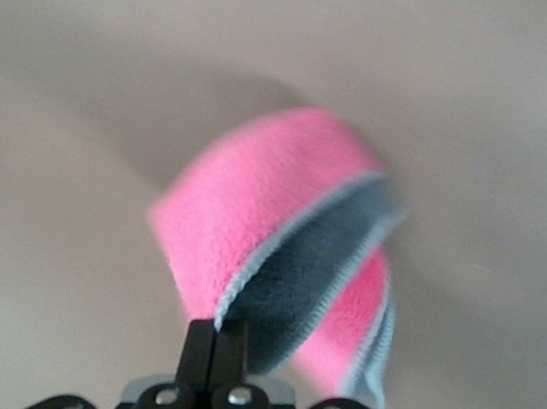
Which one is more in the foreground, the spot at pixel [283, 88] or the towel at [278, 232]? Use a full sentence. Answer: In the comparison between the spot at pixel [283, 88] and the towel at [278, 232], the closer to the camera is the towel at [278, 232].
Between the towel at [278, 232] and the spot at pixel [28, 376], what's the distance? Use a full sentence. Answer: A straight line from the towel at [278, 232] to the spot at pixel [28, 376] would be 0.301 m long.
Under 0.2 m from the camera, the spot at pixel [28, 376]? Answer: No.
